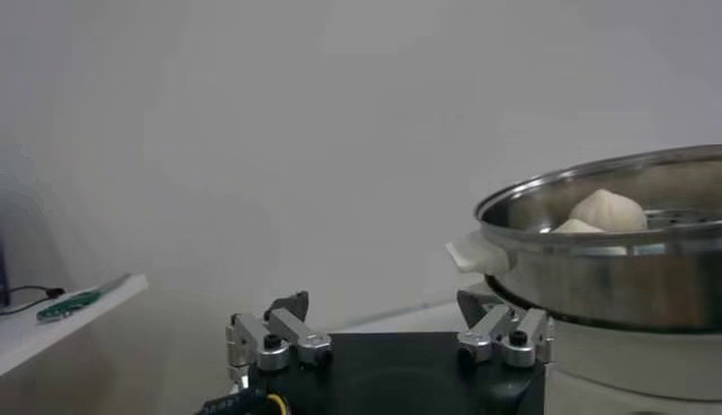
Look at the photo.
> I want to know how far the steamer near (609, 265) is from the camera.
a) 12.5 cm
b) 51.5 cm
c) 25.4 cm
c) 25.4 cm
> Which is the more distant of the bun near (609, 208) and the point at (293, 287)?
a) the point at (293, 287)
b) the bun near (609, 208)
a) the point at (293, 287)
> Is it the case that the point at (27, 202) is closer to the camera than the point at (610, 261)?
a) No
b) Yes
a) No
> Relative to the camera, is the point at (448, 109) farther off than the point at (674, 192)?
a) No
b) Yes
b) Yes
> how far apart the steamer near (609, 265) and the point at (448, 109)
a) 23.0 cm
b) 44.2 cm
b) 44.2 cm
